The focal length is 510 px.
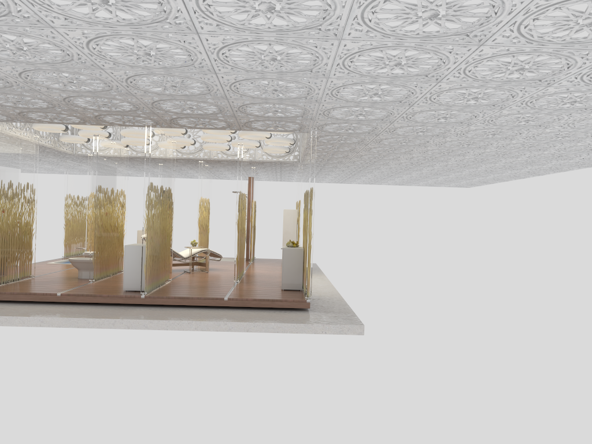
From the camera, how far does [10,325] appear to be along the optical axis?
6712 millimetres

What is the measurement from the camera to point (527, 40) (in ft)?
14.2

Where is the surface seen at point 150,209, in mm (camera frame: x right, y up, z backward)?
(-2227, 190, -7820)

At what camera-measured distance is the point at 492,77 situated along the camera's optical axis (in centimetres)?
549

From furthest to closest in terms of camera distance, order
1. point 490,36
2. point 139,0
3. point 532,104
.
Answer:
1. point 532,104
2. point 490,36
3. point 139,0

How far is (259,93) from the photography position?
653 cm

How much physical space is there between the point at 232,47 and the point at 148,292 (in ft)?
14.6

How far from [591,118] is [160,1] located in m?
6.31

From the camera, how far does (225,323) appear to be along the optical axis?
267 inches

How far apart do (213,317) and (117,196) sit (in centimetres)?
433

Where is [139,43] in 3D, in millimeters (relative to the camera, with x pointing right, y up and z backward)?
(-1447, 1650, -4744)

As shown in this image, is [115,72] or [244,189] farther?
[244,189]

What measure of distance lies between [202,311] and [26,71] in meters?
3.82

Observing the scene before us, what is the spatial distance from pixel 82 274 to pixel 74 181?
555 cm

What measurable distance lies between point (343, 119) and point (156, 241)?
355cm

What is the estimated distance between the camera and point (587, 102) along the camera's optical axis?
641 cm

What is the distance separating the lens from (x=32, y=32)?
4544 millimetres

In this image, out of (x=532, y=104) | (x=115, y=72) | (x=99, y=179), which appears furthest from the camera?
(x=99, y=179)

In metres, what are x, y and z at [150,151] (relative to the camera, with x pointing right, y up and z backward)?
(-2.21, 1.06, -7.75)

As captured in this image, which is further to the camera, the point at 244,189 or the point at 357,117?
the point at 244,189

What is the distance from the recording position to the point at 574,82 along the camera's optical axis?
556 cm

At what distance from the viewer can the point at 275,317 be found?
7.19 meters
